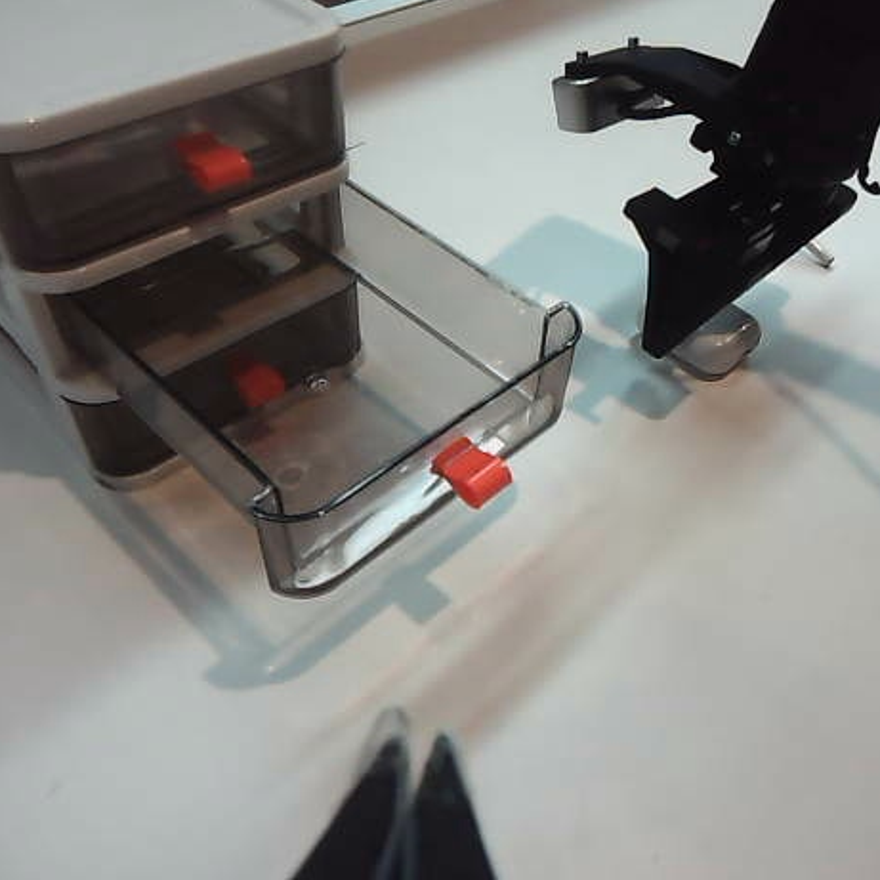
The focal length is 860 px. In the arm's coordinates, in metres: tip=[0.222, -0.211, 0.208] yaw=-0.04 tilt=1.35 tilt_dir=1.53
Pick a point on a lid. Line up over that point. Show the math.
Lid: at (27, 58)
Where the gripper would land: below the image
Gap right in the image: about -0.140 m
Gap up in the image: about 0.232 m
Image right, in the arm's axes = (cos(yaw), sin(yaw)) = (cos(-0.04), sin(-0.04)) = (0.999, -0.040)
Image up, in the arm's axes = (-sin(yaw), cos(yaw)) = (0.040, 0.999)
Move = gap right * image right + gap up * image up = -0.140 * (0.999, -0.040) + 0.232 * (0.040, 0.999) = (-0.131, 0.237) m
New position = tip + move = (0.222, -0.211) + (-0.131, 0.237) = (0.091, 0.026) m
Distance to move = sqrt((-0.131)^2 + 0.237^2) = 0.271 m
Lined up before the move (within 0.02 m)? 0.271 >= 0.02, so no
